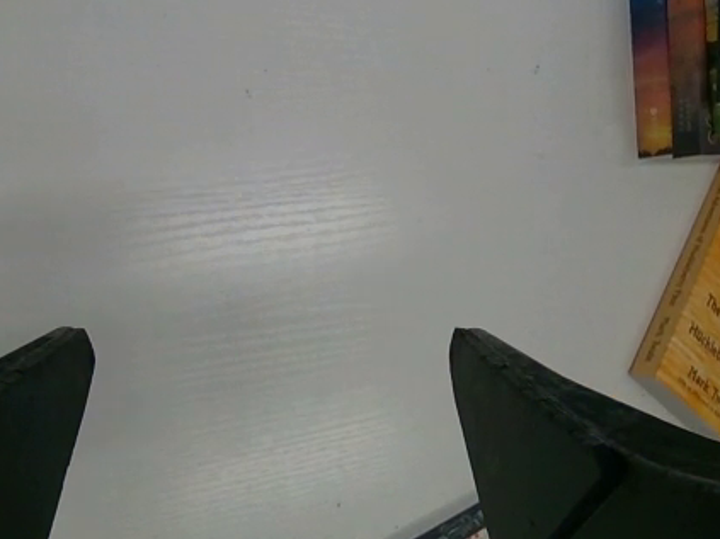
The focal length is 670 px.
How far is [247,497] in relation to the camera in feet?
0.998

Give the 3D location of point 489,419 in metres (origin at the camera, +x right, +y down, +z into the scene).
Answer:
(0.024, 0.028, 0.126)

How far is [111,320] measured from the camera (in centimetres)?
27.0

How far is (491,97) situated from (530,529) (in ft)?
1.009

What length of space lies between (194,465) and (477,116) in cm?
23.4

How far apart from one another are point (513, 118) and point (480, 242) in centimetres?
7.4

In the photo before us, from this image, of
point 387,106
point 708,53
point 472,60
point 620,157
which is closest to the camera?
point 387,106

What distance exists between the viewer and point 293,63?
313 millimetres

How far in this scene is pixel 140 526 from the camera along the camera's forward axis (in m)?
0.278

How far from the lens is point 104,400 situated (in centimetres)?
27.0

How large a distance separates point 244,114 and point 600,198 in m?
0.237

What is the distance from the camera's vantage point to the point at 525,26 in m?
0.391

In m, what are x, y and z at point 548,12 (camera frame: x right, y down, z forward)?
(0.110, -0.151, 0.401)

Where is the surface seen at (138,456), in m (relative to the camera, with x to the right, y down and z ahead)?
(-0.095, 0.080, 0.277)

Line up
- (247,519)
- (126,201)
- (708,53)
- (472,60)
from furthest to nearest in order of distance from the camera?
1. (708,53)
2. (472,60)
3. (247,519)
4. (126,201)

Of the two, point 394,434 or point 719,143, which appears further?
point 719,143

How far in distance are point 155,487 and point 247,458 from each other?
0.143 ft

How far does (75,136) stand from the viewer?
0.858 ft

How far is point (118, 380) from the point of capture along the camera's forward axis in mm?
272

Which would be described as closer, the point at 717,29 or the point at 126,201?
the point at 126,201

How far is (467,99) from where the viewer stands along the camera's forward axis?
0.369m

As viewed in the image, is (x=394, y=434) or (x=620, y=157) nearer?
(x=394, y=434)

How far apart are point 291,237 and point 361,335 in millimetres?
62
